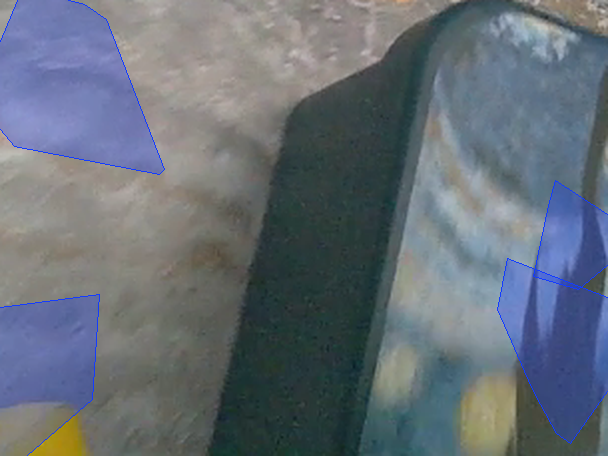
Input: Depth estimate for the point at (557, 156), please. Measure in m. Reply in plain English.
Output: Looking through the camera, the point at (557, 156) is about 0.114 m away.
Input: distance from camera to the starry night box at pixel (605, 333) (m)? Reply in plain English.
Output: The camera sees the starry night box at pixel (605, 333) at a depth of 0.117 m.
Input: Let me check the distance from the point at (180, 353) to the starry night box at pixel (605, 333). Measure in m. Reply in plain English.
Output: The starry night box at pixel (605, 333) lies at a distance from the point at (180, 353) of about 0.091 m.
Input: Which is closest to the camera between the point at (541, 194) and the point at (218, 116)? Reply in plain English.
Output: Of the point at (218, 116) and the point at (541, 194), the one nearer the lens is the point at (541, 194).
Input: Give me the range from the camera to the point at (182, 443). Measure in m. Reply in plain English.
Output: The distance between the lens and the point at (182, 443) is 0.172 m.
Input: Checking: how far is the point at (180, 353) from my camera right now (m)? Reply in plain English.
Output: Relative to the camera, the point at (180, 353) sits at a depth of 0.172 m.
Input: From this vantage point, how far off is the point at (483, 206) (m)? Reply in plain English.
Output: The point at (483, 206) is at a depth of 0.109 m.
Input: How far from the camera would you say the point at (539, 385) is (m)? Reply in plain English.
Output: Looking through the camera, the point at (539, 385) is about 0.113 m away.
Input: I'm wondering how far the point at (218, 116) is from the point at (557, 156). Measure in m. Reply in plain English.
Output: The Euclidean distance from the point at (557, 156) to the point at (218, 116) measures 0.085 m.
